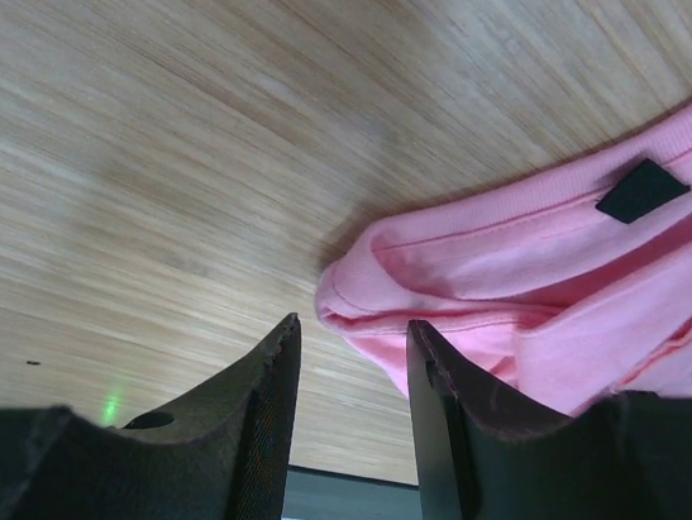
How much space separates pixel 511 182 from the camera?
0.121m

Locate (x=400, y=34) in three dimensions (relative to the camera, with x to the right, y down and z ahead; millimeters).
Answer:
(10, -41, 90)

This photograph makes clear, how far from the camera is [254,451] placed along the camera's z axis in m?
0.080

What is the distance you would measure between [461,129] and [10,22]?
8.6cm

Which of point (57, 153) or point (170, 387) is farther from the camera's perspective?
point (170, 387)

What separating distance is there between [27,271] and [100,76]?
0.074 meters

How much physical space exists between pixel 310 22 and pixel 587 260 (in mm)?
96

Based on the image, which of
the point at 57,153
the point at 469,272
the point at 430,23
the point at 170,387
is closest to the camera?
the point at 430,23

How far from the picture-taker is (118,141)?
0.108 meters

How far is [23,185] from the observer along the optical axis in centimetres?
11.7

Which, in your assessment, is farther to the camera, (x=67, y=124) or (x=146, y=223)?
(x=146, y=223)

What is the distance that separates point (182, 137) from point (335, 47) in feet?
0.126

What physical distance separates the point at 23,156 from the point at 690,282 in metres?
0.169

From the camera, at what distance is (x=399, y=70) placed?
0.315 feet

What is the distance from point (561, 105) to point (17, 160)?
11.8 centimetres

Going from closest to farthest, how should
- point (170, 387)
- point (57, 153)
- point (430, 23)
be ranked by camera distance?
point (430, 23), point (57, 153), point (170, 387)

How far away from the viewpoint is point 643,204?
0.391 ft

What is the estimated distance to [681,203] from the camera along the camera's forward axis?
0.394 ft

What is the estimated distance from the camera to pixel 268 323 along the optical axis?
0.170 metres

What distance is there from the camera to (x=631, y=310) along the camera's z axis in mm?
140

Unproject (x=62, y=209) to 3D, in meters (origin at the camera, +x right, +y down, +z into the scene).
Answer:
(-0.069, -0.012, 0.123)

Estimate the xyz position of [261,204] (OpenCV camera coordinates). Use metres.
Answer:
(-0.021, -0.014, 0.124)

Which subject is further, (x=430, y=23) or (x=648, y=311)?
(x=648, y=311)
